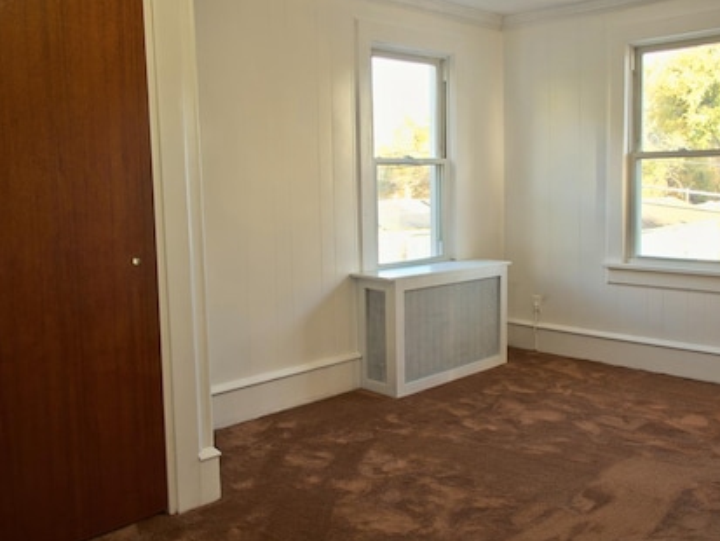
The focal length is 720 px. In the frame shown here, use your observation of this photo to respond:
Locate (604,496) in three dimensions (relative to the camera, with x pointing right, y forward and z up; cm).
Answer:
(100, 289, -92)

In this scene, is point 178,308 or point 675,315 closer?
point 178,308

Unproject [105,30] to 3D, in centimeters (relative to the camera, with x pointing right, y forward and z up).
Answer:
(-91, 266, 86)

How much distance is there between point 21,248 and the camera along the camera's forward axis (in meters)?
2.55

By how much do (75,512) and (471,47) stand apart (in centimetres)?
383

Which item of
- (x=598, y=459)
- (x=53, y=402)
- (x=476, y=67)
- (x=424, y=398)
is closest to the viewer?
(x=53, y=402)

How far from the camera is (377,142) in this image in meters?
4.60

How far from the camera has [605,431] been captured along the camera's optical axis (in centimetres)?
359

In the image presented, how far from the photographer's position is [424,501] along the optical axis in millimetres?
2941

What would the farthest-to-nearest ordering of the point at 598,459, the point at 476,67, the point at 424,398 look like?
the point at 476,67 → the point at 424,398 → the point at 598,459

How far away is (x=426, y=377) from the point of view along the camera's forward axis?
445 centimetres

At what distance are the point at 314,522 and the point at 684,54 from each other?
3568 millimetres

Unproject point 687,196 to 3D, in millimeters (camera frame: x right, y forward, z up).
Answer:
(2091, 4391, 472)

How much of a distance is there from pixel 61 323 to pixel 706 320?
3620 mm

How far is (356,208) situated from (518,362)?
164cm

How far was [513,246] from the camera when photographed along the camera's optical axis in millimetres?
5394

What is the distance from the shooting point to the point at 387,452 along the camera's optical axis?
3.46 metres

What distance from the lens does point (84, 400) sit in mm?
2719

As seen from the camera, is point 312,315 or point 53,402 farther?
point 312,315

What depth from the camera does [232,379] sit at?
156 inches

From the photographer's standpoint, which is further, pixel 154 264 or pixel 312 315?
pixel 312 315

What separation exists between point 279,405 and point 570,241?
2.33 m

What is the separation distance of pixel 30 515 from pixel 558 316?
3.63 m
